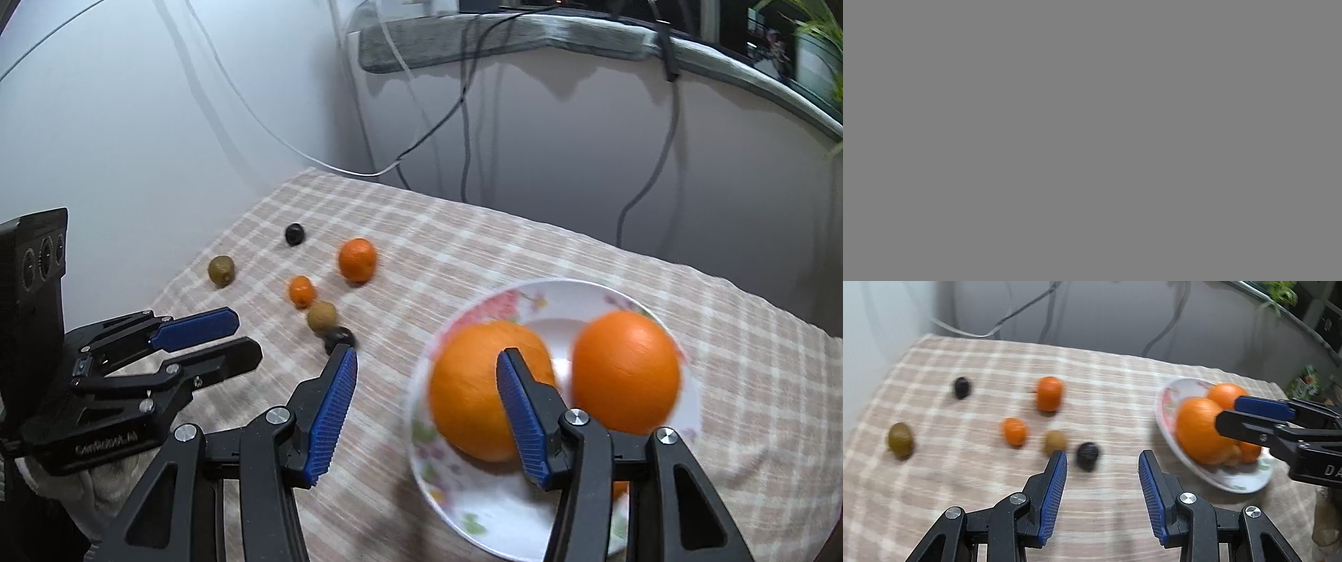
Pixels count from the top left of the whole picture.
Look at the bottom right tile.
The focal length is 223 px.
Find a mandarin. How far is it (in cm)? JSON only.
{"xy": [1050, 393], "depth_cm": 22.4}
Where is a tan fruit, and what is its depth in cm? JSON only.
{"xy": [1056, 442], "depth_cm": 19.3}
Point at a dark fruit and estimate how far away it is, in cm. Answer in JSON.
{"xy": [1087, 455], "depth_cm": 19.2}
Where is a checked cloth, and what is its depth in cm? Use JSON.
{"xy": [1071, 557], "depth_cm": 13.6}
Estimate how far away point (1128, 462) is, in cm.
21.8
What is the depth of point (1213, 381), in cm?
38.1
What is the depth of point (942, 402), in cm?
20.8
